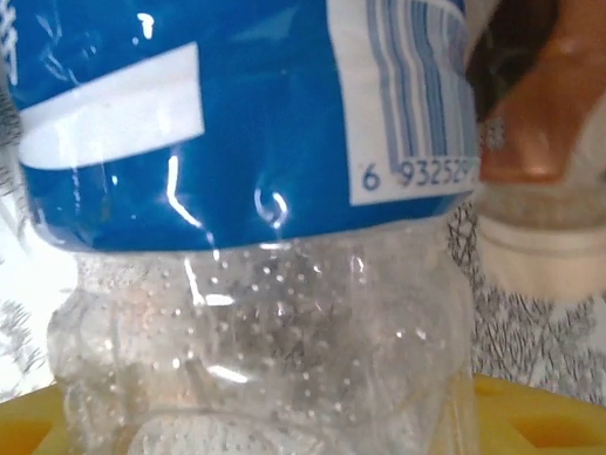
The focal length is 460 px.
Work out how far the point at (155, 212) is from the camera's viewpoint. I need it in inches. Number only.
2.0
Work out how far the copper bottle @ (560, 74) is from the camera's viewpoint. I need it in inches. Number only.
3.3
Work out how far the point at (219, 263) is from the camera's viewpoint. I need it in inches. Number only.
2.2
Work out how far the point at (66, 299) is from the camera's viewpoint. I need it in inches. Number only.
4.4
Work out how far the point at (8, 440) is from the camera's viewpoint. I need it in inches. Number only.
2.4
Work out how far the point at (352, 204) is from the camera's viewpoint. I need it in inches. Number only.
2.1
